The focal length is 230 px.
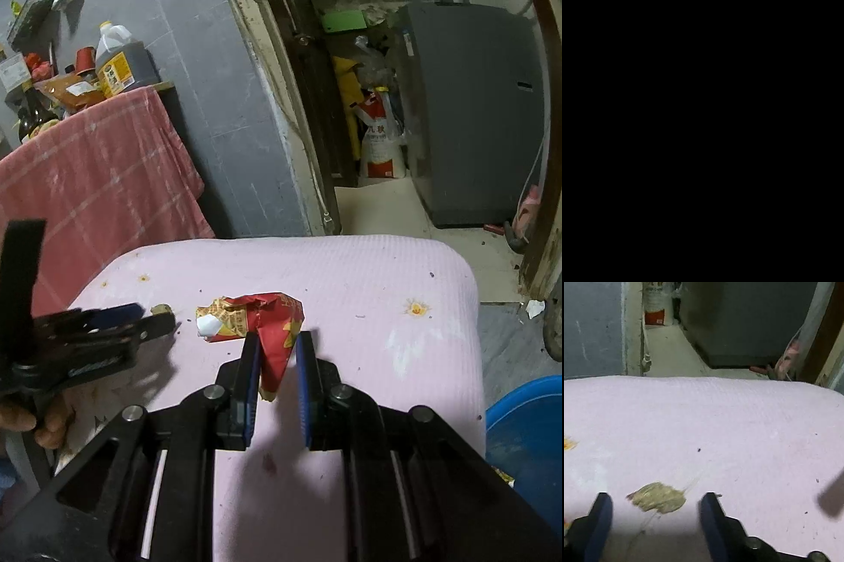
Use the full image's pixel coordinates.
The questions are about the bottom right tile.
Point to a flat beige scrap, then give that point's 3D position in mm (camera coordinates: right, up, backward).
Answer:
(659, 497), at (-24, -42, -121)

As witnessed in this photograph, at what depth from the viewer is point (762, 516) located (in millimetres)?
127

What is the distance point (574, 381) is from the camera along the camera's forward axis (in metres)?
0.16

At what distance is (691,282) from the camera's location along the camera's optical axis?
3.446ft

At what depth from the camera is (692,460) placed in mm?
143

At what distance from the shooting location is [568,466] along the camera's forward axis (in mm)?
113

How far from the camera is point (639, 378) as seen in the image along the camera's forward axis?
18.6cm

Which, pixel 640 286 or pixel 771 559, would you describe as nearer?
pixel 771 559

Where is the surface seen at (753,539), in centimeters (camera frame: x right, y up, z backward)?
(2.1, -4.5, -8.0)

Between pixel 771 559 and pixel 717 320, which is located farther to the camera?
pixel 717 320

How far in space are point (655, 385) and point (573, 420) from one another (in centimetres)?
7.2

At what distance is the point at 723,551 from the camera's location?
76 mm

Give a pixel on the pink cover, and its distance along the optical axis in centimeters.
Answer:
(690, 420), 16.4 centimeters

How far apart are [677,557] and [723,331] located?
3.191 feet

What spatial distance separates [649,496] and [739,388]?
0.414ft

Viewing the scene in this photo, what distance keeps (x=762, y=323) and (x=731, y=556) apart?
1.05 meters

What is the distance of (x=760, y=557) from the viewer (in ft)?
0.23

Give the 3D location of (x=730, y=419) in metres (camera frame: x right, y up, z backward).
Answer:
(0.020, 0.002, -0.173)

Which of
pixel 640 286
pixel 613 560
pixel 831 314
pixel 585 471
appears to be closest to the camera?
pixel 613 560
